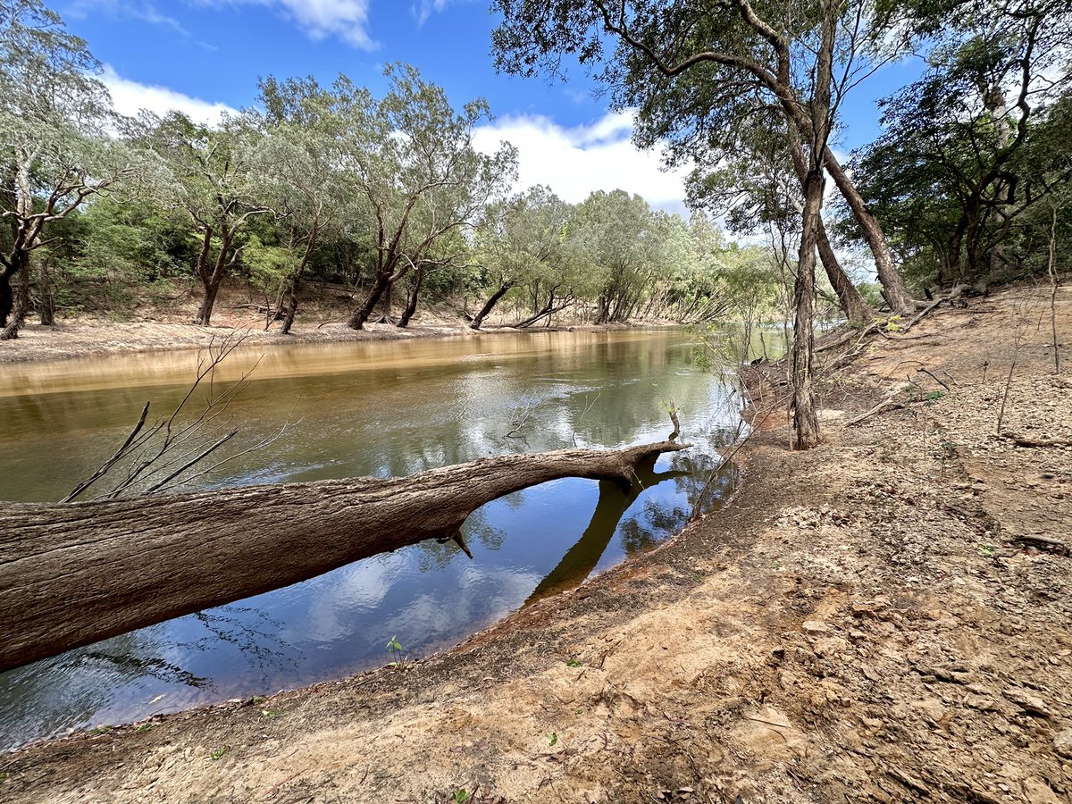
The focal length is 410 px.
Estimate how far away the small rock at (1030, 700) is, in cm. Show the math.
Opposite edges: (1010, 688), (1050, 715)
Physical size ≈ 18.0 cm
Size in the image = √((1050 - 1010)² + (715 - 688)²) = 48 px
Depth = focal length × physical size / size in the image = 410 × 18.0 / 48 = 153.8 cm
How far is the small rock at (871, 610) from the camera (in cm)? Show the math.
Opposite edges: (851, 607), (887, 607)
Physical size ≈ 20.6 cm
Size in the image = 887 - 851 = 36 px
Depth = focal length × physical size / size in the image = 410 × 20.6 / 36 = 234.6 cm
